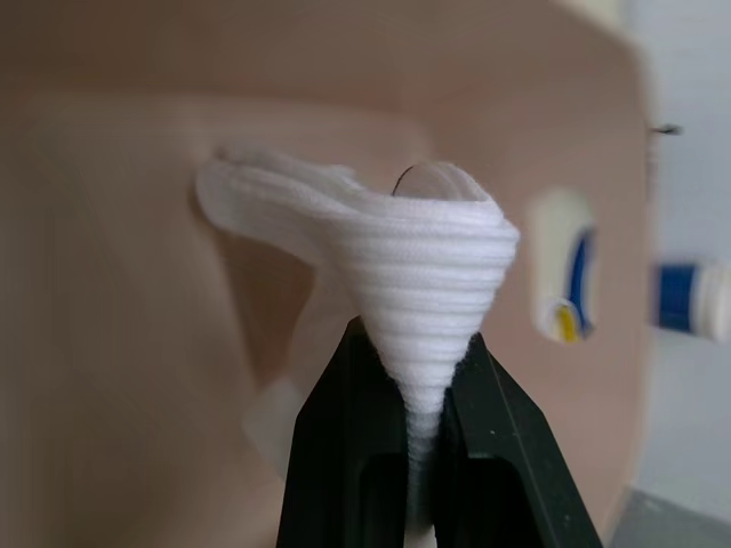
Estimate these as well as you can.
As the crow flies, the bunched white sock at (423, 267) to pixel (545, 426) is 2.8 cm.
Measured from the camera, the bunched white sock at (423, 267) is 6.0 cm away.
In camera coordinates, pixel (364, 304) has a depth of 6.3 cm.
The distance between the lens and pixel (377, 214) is 6.2 cm.
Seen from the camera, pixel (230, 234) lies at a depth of 13.6 cm.
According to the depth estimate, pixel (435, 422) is 6.2 cm from the camera.
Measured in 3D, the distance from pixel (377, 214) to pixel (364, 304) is 1.3 cm.
